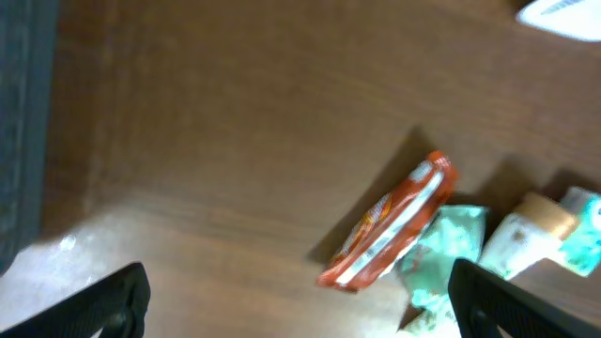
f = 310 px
Input: Straight-line distance, gripper fingertips to the teal packet at pixel (x=578, y=257)?
Output: about 35.5 centimetres
